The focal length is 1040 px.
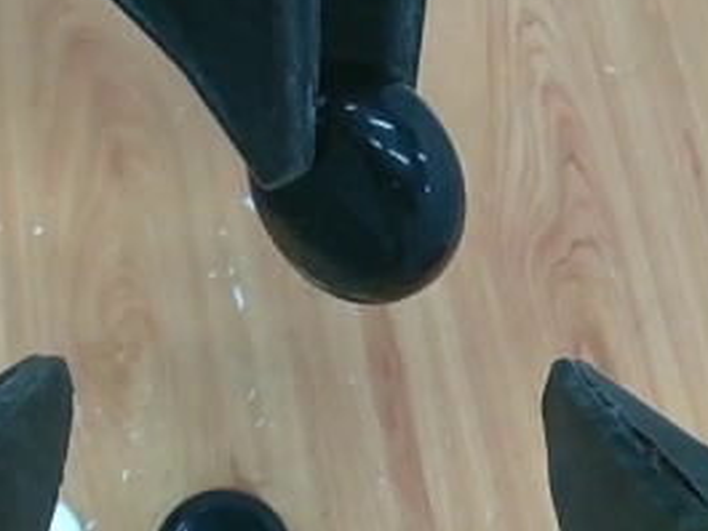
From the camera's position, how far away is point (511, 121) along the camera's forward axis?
0.469 metres

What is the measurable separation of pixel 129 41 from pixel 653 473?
14.16 inches

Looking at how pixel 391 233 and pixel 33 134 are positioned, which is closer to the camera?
pixel 391 233

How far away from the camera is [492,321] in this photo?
1.421ft

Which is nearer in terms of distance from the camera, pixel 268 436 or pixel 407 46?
pixel 407 46

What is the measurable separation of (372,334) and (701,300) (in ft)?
0.525

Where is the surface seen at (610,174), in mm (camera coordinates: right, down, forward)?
(118, -42, 477)

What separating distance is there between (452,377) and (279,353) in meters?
0.072

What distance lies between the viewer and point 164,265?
0.397 meters

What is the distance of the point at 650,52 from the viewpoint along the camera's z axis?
509mm

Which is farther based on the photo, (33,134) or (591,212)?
(591,212)

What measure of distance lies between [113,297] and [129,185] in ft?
0.151

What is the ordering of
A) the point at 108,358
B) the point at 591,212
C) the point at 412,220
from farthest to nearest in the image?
the point at 591,212 > the point at 108,358 > the point at 412,220

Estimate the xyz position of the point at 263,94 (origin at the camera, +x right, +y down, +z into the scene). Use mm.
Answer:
(-16, -31, 185)

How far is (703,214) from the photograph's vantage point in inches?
19.17

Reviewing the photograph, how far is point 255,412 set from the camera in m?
0.389

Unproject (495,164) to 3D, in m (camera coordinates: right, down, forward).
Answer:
(0.062, -0.045, 0.459)

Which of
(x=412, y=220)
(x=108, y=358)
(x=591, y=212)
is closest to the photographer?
(x=412, y=220)

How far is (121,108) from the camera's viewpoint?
1.351ft

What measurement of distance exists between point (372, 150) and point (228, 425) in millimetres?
219

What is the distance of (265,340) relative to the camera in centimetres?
40.0

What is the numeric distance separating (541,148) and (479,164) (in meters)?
0.033

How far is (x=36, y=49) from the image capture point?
1.339 ft
